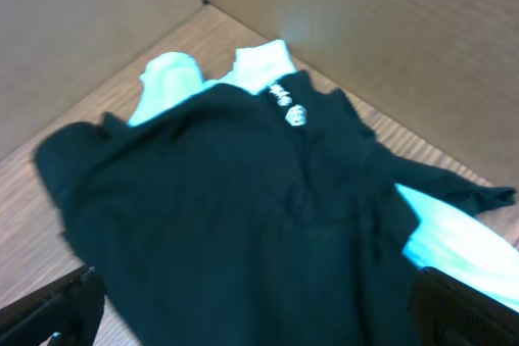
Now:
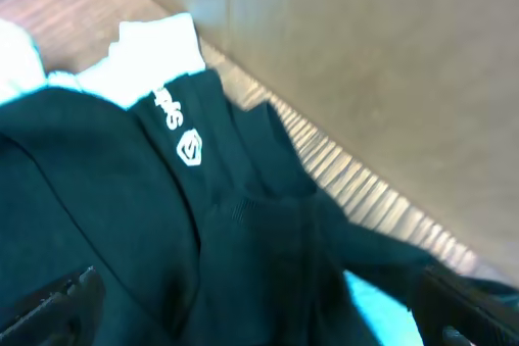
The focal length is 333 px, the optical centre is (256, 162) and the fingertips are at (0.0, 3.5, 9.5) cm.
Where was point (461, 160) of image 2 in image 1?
[467, 111]
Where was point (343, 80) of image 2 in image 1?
[386, 69]
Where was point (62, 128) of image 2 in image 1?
[230, 105]
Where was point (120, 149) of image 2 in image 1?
[258, 118]
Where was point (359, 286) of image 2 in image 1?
[404, 188]
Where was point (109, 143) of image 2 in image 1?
[253, 115]
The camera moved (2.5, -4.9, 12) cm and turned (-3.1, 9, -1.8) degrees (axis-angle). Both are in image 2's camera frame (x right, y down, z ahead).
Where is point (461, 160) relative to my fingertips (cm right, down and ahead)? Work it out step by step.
In image 1: (467, 111)
Lens distortion: small
Without the rotation = (467, 111) rotated by (3.1, -9, 1.8) degrees = (403, 103)
Shift in x = 403 - 461 = -58 px
Pixels from centre = 403 - 256 = 147 px
Depth = (focal length * move right - pixels from centre * move ahead) / shift = (333 * 2.5 - 147 * 12) / (-58) = (832.5 - 1764) / (-58) = -931.5 / (-58) = 16.1 cm
Right of the camera: about 10.1 cm
Down from the camera: about -0.1 cm
Offset = (right, down, depth) - fingertips = (10.1, -0.1, 16.1) - (0.0, 3.5, 9.5) = (10.1, -3.6, 6.6) cm
Between the fingers? no
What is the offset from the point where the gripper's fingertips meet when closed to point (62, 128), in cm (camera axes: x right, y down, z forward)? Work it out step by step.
In image 1: (230, 105)
Lens distortion: small
Without the rotation = (230, 105) rotated by (3.1, -9, 1.8) degrees = (178, 83)
Shift in x = 178 - 62 = 116 px
Pixels from centre = 178 - 256 = -78 px
Depth = (focal length * move right - pixels from centre * move ahead) / shift = (333 * 2.5 - (-78) * 12) / 116 = (832.5 - (-936)) / 116 = 1768.5 / 116 = 15.2 cm
Right of the camera = (x - centre x) * depth / focal length = (62 - 256) * 15.2 / 333 = -8.9 cm
Down from the camera = (y - centre y) * depth / focal length = (128 - 162) * 15.2 / 333 = -1.6 cm
Offset = (right, down, depth) - fingertips = (-8.9, -1.6, 15.2) - (0.0, 3.5, 9.5) = (-8.9, -5.1, 5.7) cm
Between the fingers? no
